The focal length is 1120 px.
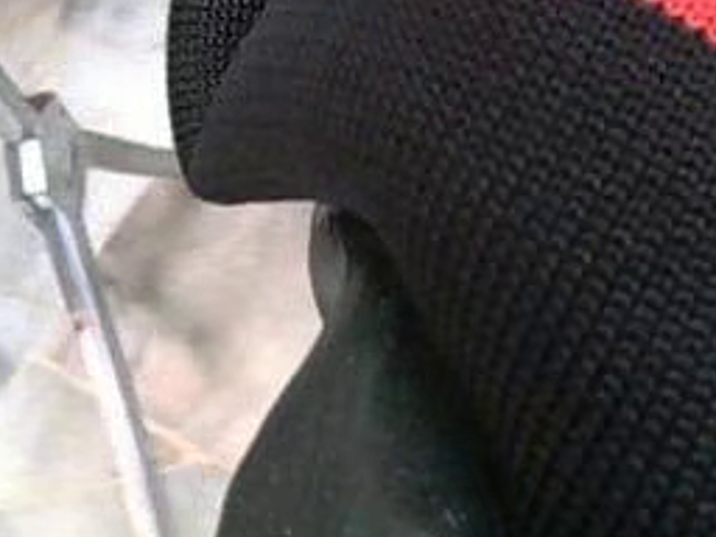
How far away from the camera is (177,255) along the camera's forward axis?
3.213 feet

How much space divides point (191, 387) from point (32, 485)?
133mm

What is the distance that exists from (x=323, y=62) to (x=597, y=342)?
1.01 inches

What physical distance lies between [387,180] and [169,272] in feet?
3.014

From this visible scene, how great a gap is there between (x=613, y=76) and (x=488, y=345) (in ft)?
0.051

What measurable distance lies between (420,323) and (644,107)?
17 millimetres

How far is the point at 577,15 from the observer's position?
59mm

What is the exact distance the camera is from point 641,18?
0.192ft

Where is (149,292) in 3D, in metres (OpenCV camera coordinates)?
(-0.170, 0.018, 0.960)

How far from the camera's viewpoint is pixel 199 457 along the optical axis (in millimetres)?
865

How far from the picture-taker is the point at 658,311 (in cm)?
5.5

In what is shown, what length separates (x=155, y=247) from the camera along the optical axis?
3.240ft

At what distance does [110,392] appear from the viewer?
712 millimetres

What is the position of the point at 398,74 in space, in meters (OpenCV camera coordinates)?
(0.002, -0.011, 0.064)

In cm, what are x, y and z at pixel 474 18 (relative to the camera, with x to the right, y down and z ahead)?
(0.7, -1.4, 6.2)

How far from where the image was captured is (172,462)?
86.7 cm

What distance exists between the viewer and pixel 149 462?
735 mm
